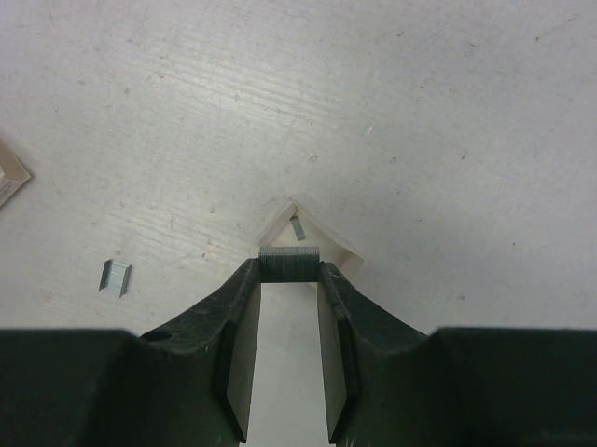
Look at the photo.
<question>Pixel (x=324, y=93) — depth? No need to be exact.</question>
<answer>Approx. 192mm.</answer>
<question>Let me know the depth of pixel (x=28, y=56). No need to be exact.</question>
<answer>Approx. 190mm.</answer>
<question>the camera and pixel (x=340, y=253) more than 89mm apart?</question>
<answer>Yep.</answer>
